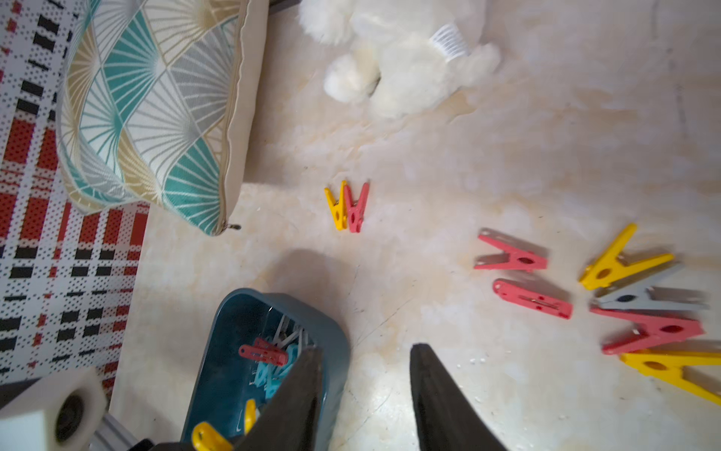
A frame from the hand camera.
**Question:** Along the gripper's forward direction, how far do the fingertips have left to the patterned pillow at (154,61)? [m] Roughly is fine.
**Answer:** 0.24 m

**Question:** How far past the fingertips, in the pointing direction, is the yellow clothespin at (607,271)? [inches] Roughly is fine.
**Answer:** 4 in

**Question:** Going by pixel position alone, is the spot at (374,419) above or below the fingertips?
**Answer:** below

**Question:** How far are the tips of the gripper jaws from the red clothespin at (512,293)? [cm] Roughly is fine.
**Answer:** 16 cm

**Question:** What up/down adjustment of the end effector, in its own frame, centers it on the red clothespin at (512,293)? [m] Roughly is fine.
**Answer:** down: 0.05 m

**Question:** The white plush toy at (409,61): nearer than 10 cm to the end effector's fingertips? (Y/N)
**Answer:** N

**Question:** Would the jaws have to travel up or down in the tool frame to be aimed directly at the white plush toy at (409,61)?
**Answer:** up

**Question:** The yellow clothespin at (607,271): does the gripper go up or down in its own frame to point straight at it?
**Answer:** down

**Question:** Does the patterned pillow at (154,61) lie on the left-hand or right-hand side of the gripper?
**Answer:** left

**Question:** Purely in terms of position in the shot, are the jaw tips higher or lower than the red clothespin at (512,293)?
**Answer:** lower

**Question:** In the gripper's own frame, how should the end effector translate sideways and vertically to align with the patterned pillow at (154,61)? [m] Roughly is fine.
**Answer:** left: 0.23 m and up: 0.11 m

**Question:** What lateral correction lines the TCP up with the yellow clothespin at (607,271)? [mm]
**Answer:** right: 183 mm

